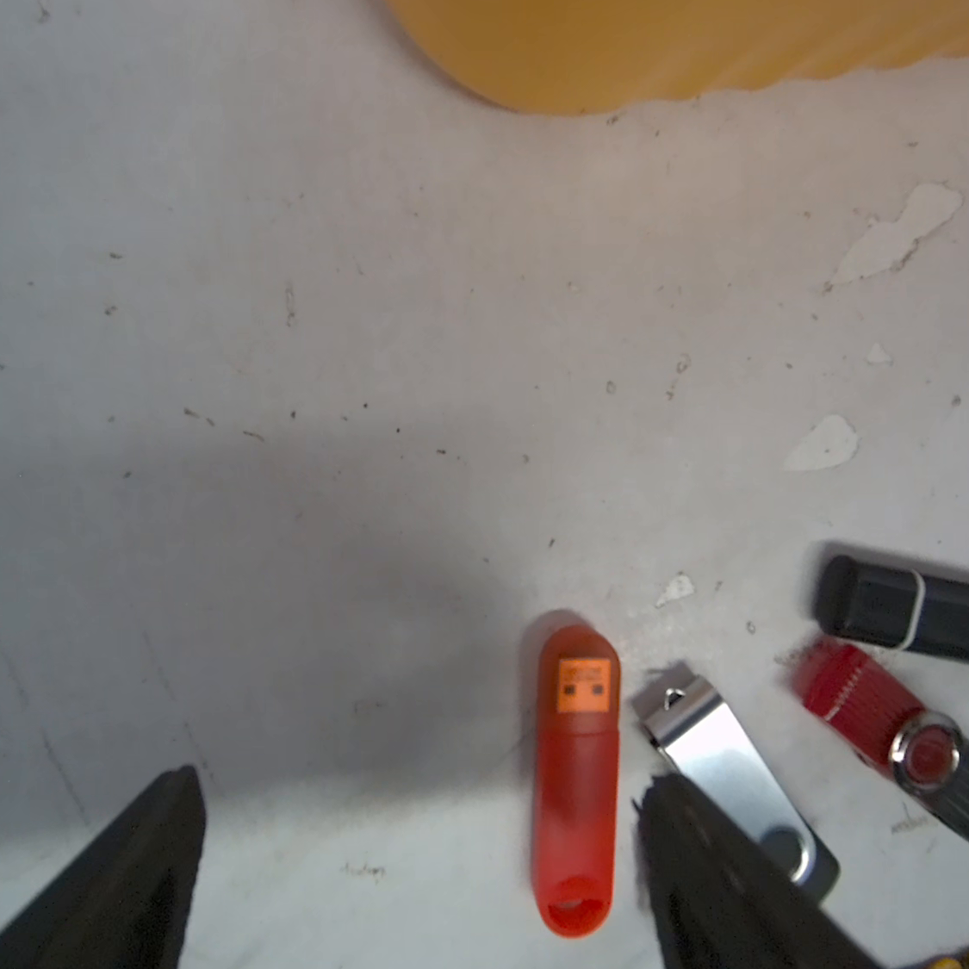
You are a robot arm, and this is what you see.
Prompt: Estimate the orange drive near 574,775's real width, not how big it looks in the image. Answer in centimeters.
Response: about 1.7 cm

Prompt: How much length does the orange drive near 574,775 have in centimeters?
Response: about 6.6 cm

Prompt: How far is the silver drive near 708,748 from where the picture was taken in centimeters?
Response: about 12.9 cm

